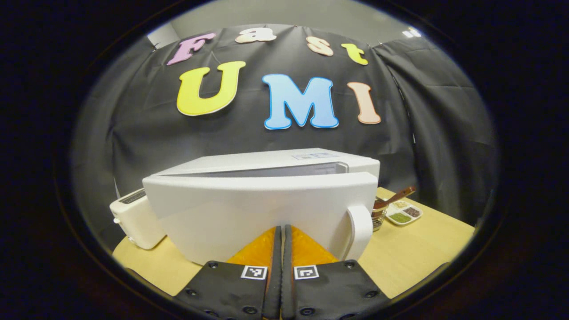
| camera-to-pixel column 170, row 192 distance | 13.7 centimetres |
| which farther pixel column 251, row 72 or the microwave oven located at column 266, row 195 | pixel column 251, row 72 |
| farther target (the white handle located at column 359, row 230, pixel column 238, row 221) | pixel column 238, row 221 |
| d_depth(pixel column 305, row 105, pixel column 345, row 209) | 46.9 centimetres |
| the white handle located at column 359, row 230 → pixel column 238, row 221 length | 13.9 centimetres |
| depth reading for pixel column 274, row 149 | 60.1 centimetres |
